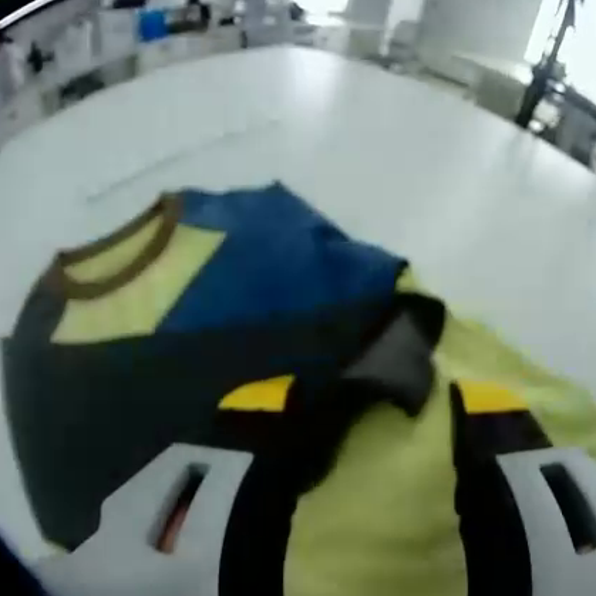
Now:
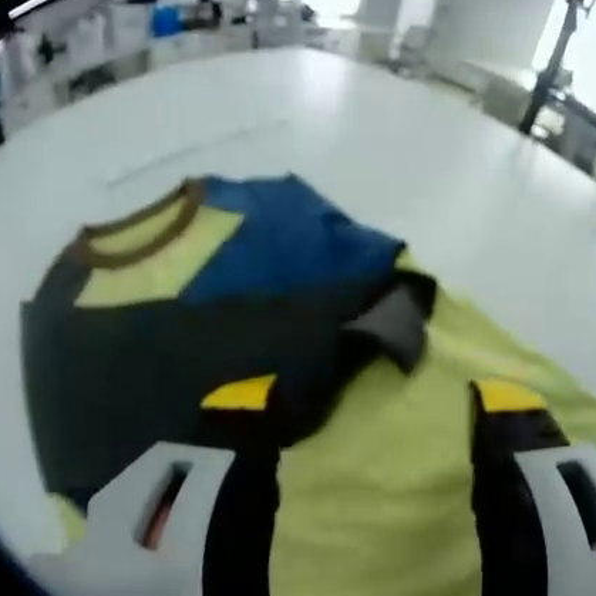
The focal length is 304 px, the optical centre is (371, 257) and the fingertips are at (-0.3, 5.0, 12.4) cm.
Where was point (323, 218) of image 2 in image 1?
[313, 231]
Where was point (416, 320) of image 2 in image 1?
[422, 351]
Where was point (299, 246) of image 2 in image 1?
[287, 267]
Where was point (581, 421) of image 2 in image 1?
out of view
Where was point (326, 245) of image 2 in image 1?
[318, 262]
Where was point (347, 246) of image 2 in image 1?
[343, 263]
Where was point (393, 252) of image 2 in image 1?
[394, 271]
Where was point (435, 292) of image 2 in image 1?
[444, 317]
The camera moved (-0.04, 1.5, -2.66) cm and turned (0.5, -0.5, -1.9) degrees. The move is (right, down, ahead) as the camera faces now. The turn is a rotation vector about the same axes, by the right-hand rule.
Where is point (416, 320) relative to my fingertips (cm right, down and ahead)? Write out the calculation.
Match in image 1: (422, 351)
Lens distortion: small
Corrected for the turn = (422, 351) rotated by (-0.5, 0.5, 1.9) degrees = (422, 356)
Disparity in y = 356 - 320 = 36 px
Pixels from centre = 356 - 257 = 99 px
Depth = (focal length * move down - pixels from centre * move ahead) / disparity = (304 * 1.5 - 99 * (-2.66)) / 36 = (456 - (-263.34)) / 36 = 719.34 / 36 = 20.0 cm
Right of the camera = (x - centre x) * depth / focal length = (416 - 371) * 20.0 / 304 = 3.0 cm
Down from the camera = (y - centre y) * depth / focal length = (320 - 257) * 20.0 / 304 = 4.1 cm
Offset = (right, down, depth) - fingertips = (3.0, 4.1, 20.0) - (-0.3, 5.0, 12.4) = (3.3, -0.9, 7.6) cm
If I closed now, would that point be between the fingertips? no
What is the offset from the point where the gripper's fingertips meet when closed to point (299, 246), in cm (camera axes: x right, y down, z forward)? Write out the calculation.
Match in image 1: (287, 267)
Lens distortion: small
Corrected for the turn = (287, 267) rotated by (-0.5, 0.5, 1.9) degrees = (289, 267)
Disparity in y = 267 - 246 = 21 px
Pixels from centre = 267 - 257 = 10 px
Depth = (focal length * move down - pixels from centre * move ahead) / disparity = (304 * 1.5 - 10 * (-2.66)) / 21 = (456 - (-26.6)) / 21 = 482.6 / 21 = 23.0 cm
Right of the camera ~ -5.6 cm
Down from the camera ~ -0.9 cm
Offset = (right, down, depth) - fingertips = (-5.6, -0.9, 23.0) - (-0.3, 5.0, 12.4) = (-5.3, -5.9, 10.6) cm
If I closed now, would that point be between the fingertips? no
